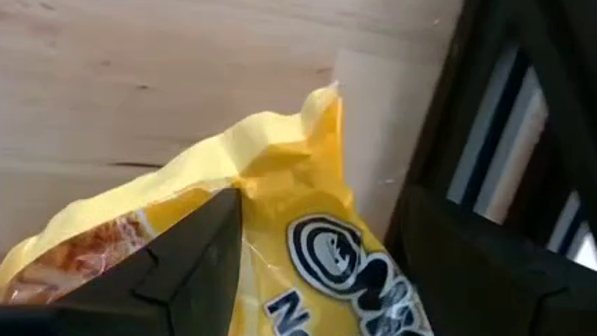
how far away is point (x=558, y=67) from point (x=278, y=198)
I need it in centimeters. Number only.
7.8
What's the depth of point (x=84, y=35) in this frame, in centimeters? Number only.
10.7
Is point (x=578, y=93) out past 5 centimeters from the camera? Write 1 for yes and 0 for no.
1
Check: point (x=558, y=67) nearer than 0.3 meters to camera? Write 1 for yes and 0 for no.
1
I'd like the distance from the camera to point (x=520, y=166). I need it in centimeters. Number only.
17.0
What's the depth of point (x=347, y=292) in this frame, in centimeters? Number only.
10.2
